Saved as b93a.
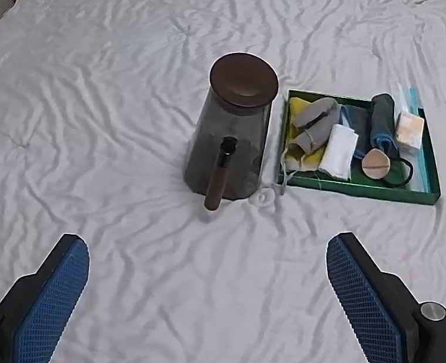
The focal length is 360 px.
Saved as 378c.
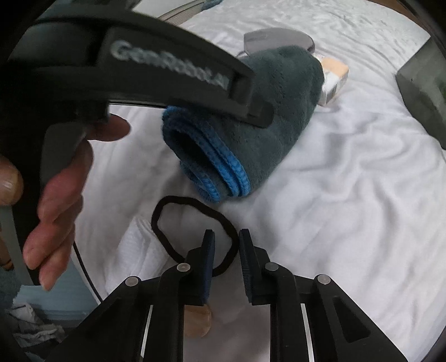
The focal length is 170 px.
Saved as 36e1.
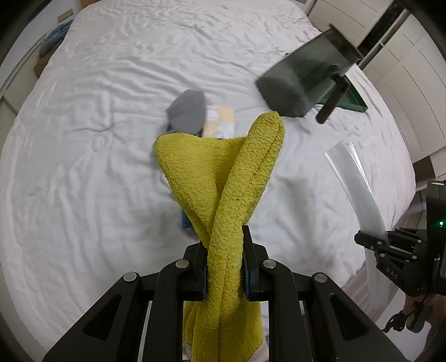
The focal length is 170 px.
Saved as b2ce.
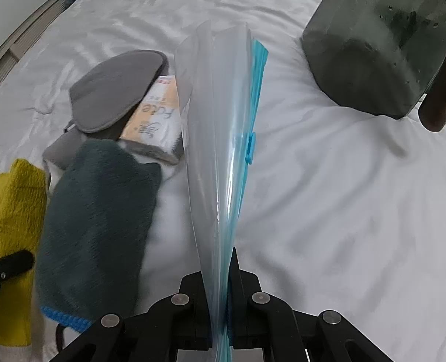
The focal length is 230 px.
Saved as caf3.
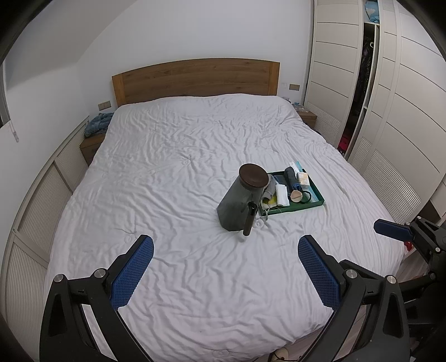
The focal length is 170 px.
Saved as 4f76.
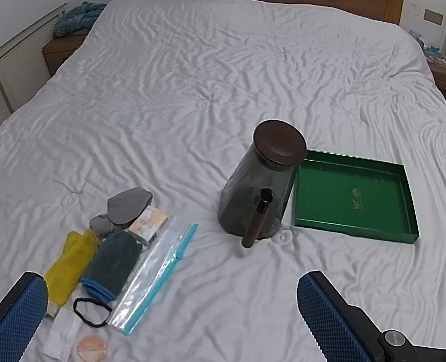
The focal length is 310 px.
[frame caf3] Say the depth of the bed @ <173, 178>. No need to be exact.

740 mm

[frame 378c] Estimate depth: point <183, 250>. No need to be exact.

117 mm

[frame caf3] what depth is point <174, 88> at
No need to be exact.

1469 mm

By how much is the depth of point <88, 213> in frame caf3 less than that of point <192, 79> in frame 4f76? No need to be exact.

346 mm

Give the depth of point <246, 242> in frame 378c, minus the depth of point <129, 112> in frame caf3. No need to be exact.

-1114 mm

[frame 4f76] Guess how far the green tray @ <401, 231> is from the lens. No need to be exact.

521 mm

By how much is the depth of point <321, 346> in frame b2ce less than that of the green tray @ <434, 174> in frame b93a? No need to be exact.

514 mm

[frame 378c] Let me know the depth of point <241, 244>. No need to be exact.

100 mm

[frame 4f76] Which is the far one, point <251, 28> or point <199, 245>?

point <251, 28>

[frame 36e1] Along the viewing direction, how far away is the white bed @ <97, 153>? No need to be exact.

220 mm

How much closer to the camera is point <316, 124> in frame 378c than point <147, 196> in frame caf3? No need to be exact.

540 mm

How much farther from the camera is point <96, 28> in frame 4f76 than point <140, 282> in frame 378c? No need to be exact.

1208 mm

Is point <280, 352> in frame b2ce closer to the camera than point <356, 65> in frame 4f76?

yes

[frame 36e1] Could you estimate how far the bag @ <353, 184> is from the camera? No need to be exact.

169 mm

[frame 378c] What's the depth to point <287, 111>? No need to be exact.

90 mm

